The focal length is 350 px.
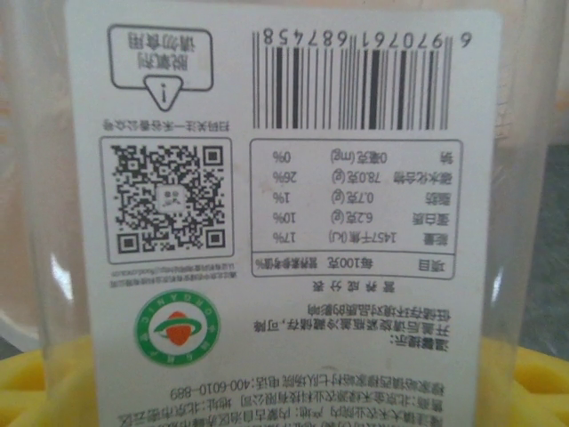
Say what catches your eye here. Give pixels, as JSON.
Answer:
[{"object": "bottle", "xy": [284, 214]}]

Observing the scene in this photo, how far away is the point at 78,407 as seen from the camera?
0.058 meters

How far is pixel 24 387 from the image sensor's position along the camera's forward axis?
0.061m

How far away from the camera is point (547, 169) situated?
55.7cm

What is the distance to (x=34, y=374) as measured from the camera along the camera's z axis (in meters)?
0.064

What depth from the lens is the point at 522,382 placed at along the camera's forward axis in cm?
6.4

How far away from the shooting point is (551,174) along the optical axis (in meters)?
0.550

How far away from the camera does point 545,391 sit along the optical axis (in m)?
0.061

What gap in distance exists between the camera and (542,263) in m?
0.478

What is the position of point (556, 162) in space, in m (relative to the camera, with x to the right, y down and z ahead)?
(0.437, -0.079, 0.561)
